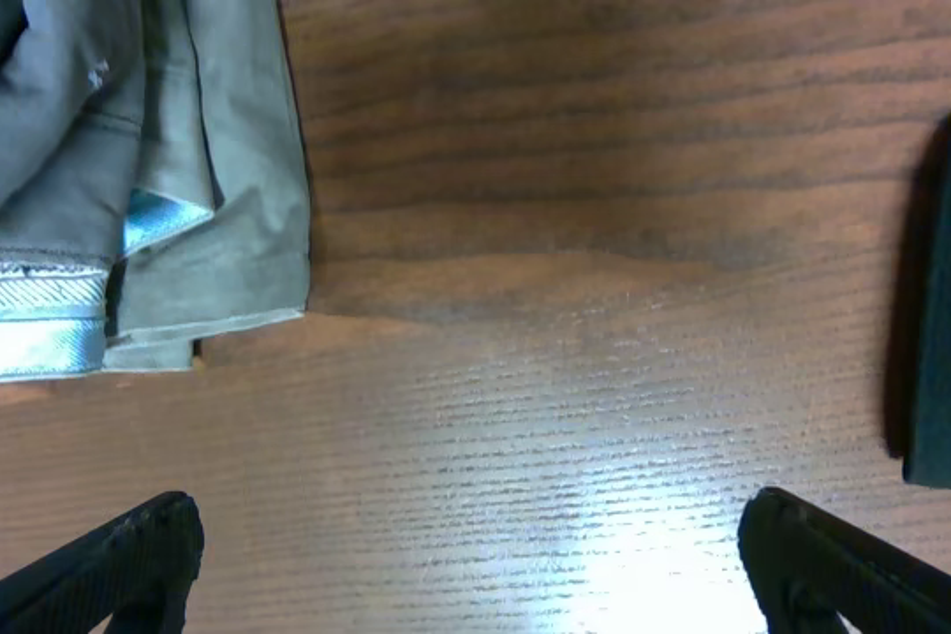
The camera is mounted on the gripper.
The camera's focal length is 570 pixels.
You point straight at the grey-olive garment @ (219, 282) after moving 0.073 m left and 0.009 m up.
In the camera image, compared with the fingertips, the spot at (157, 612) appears lower.
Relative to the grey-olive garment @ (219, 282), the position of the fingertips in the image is lower.
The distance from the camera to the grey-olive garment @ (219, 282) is 0.165 m.
